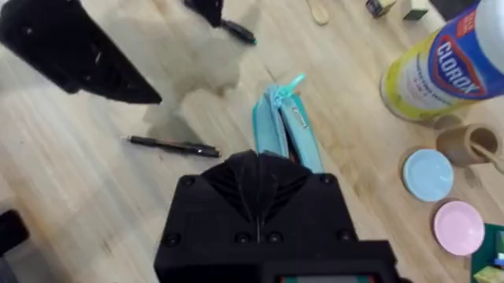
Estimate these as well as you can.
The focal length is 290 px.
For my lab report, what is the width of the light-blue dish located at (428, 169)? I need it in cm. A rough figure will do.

8 cm

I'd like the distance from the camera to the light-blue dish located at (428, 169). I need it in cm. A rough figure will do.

44 cm

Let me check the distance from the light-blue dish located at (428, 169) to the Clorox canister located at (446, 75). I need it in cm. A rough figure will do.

17 cm

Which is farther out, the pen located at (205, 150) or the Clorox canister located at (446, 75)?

the pen

